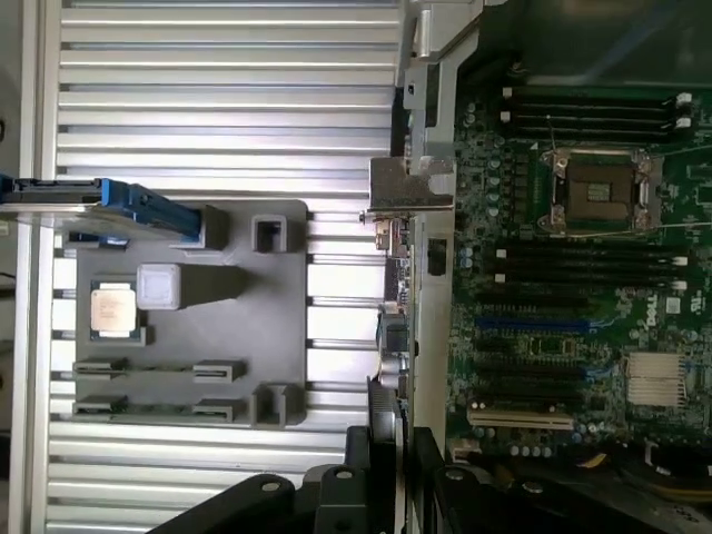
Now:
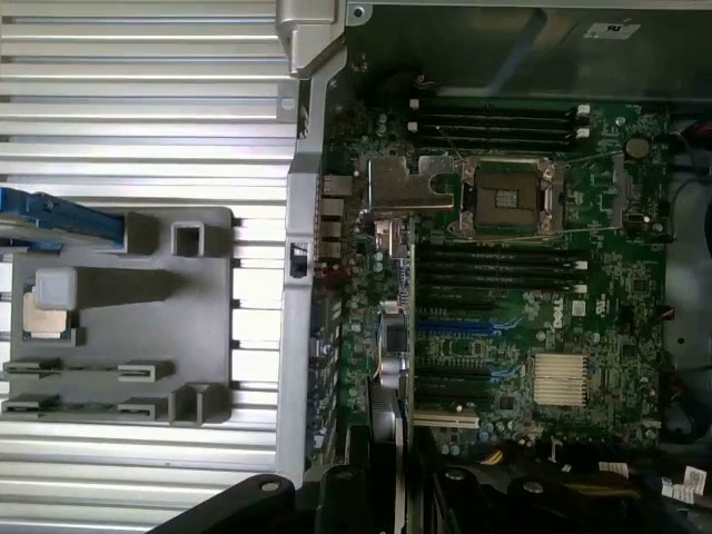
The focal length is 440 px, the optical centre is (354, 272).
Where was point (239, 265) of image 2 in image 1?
[313, 261]
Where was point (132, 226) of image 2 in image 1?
[208, 220]
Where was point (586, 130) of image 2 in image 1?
[687, 120]
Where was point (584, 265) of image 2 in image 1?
[684, 261]
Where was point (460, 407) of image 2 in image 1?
[552, 408]
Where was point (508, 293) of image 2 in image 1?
[600, 289]
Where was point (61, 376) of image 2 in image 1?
[129, 377]
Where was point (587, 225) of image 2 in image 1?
[683, 219]
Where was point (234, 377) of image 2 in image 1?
[309, 377]
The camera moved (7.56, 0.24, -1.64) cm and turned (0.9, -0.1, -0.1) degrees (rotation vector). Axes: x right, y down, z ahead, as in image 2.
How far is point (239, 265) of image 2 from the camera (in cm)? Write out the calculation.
Same point in image 1: (313, 261)
Lens distortion: small
Without the rotation = (313, 261) rotated by (-0.9, 0.1, 0.1) degrees = (314, 268)
Parallax in x = 314 - 239 = 75 px
Pixels from centre = 314 - 354 = -40 px
Depth = (focal length × move right - pixels from centre × move ahead) / parallax = (440 × 7.56 - (-40) × (-1.64)) / 75 = (3326.4 - 65.6) / 75 = 3260.8 / 75 = 43.5 cm
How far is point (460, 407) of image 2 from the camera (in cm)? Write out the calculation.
Same point in image 1: (552, 408)
Lens distortion: small
Without the rotation = (552, 408) rotated by (-0.9, 0.1, 0.1) degrees = (554, 416)
Parallax in x = 554 - 460 = 94 px
Pixels from centre = 554 - 354 = 200 px
Depth = (focal length × move right - pixels from centre × move ahead) / parallax = (440 × 7.56 - 200 × (-1.64)) / 94 = (3326.4 - (-328)) / 94 = 3654.4 / 94 = 38.9 cm
